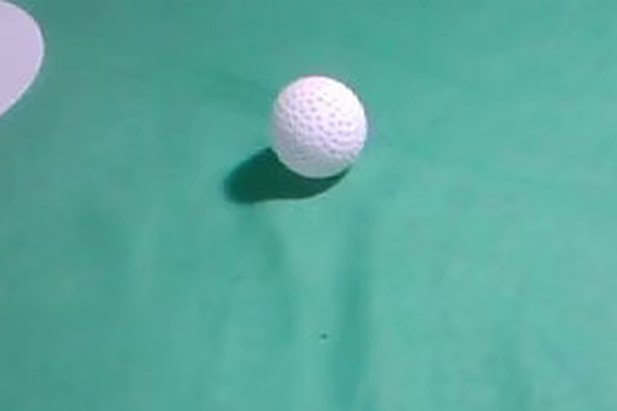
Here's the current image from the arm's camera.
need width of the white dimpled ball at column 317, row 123 It's about 3.8 cm across.
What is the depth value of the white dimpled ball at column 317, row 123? It's about 44.0 cm away.
